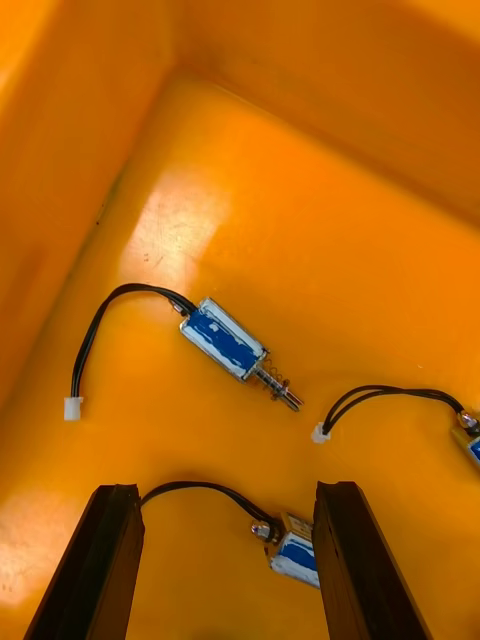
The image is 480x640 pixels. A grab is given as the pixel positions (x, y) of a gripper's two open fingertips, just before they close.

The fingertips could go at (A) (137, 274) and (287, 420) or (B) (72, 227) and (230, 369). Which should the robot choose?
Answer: A

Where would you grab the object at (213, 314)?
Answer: [[189, 377], [258, 300]]

